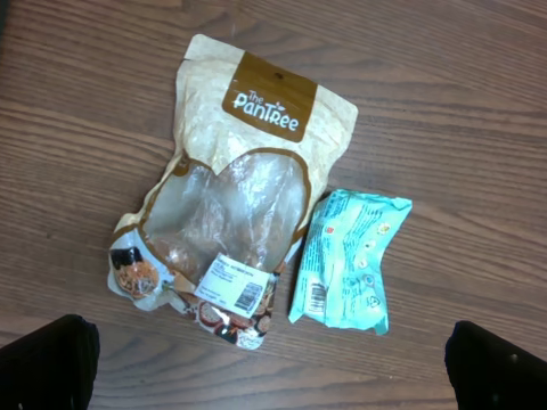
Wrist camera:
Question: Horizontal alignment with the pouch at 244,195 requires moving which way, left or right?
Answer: left

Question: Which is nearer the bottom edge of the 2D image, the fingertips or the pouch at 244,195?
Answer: the fingertips

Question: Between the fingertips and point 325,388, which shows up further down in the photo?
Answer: point 325,388

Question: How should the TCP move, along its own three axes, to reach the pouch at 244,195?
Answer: 1.8 centimeters to the left, 4.5 centimeters down and 18.6 centimeters forward

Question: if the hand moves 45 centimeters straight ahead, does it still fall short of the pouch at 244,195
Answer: no

